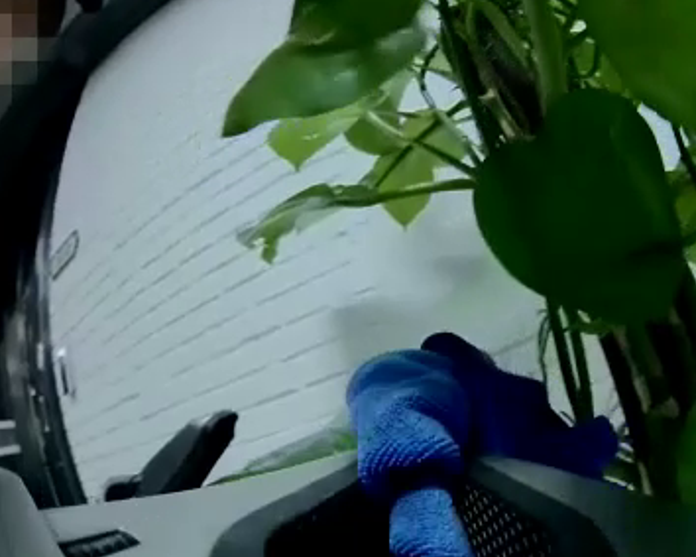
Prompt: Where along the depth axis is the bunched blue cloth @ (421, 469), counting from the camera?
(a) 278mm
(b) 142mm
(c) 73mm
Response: c

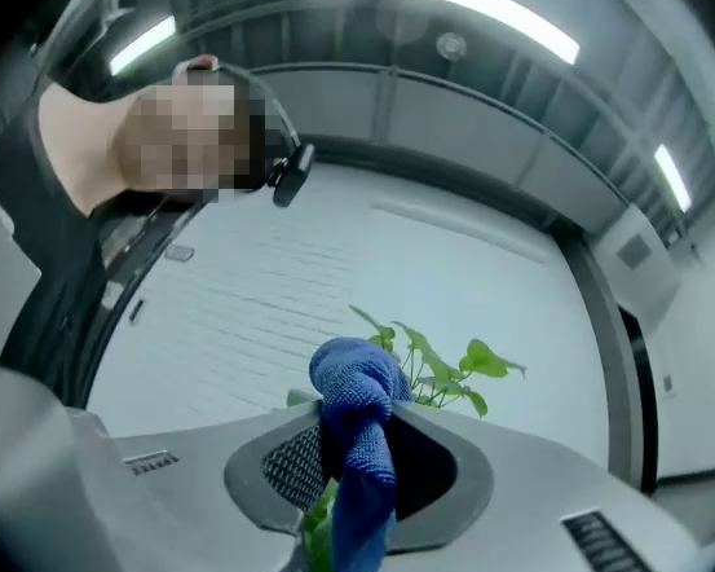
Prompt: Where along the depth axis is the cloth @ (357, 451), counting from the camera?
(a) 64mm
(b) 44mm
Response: a

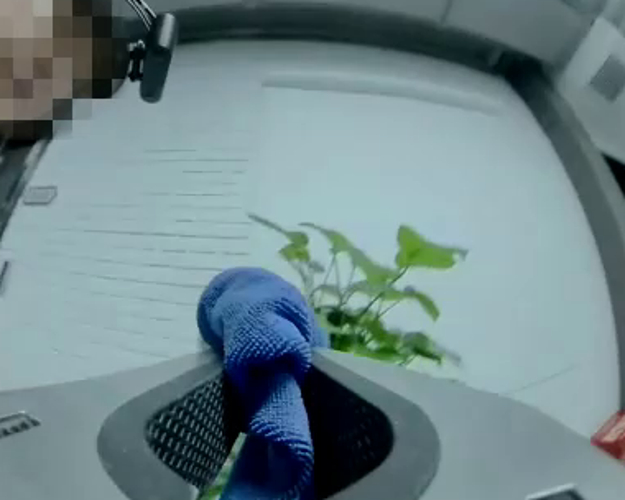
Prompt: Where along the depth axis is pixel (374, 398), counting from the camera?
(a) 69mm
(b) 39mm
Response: a

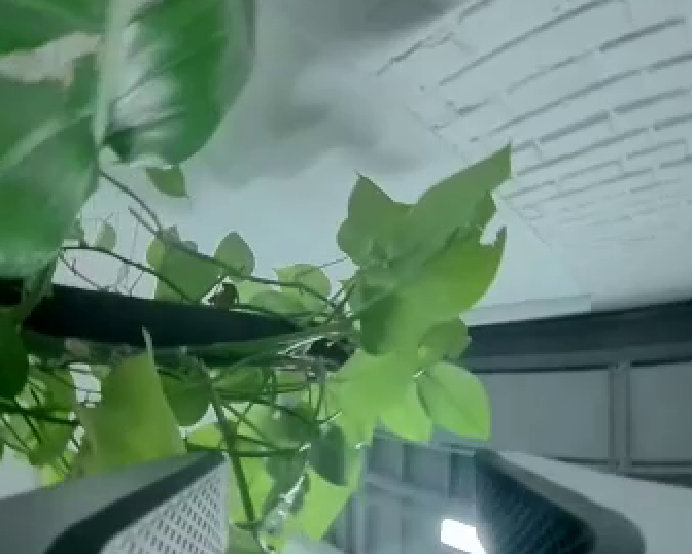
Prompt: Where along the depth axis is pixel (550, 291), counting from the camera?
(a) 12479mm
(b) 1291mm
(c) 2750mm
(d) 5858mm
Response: b

